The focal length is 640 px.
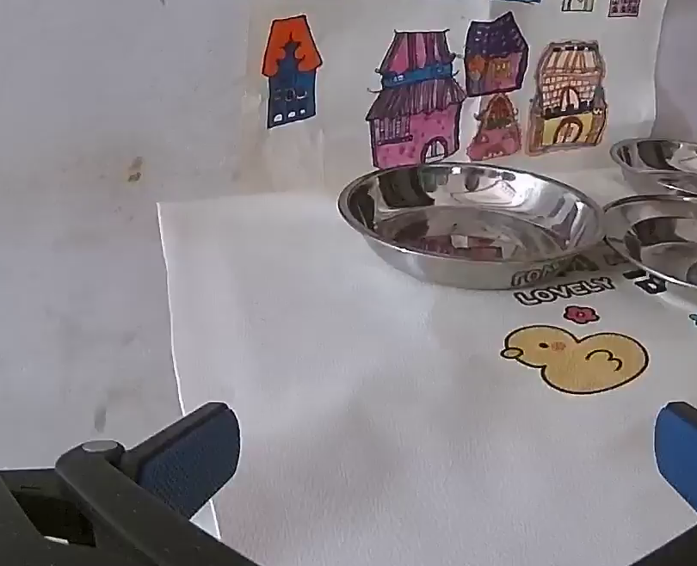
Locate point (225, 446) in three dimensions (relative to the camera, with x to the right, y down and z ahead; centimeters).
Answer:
(-2.6, 3.4, 13.0)

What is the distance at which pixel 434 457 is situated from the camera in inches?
9.71

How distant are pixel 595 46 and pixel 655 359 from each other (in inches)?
13.52

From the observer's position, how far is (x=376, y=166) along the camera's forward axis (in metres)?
0.516

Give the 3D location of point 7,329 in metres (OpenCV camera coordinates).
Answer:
(-0.287, 0.041, 0.484)

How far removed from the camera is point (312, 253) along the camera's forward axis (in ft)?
1.338

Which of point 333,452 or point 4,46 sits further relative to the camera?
point 4,46

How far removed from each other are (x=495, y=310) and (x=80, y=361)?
0.358 m

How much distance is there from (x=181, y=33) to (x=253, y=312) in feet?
0.721

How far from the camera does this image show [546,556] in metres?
0.199

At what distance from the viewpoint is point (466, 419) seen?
266mm

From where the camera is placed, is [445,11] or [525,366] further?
[445,11]

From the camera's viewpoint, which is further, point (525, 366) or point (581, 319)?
point (581, 319)

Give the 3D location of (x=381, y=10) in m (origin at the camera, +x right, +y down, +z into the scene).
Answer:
(0.021, -0.206, 0.458)

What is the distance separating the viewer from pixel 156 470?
10.7 centimetres

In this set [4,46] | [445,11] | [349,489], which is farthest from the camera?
[445,11]

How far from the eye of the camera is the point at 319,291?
0.366 meters

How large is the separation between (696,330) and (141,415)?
1.493 feet

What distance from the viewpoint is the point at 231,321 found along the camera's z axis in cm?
33.8

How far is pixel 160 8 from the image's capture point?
1.359 feet

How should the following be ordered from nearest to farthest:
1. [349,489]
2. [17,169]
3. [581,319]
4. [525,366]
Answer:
[349,489] → [525,366] → [581,319] → [17,169]

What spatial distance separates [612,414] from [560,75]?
36.3 centimetres

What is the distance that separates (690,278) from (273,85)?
12.81 inches
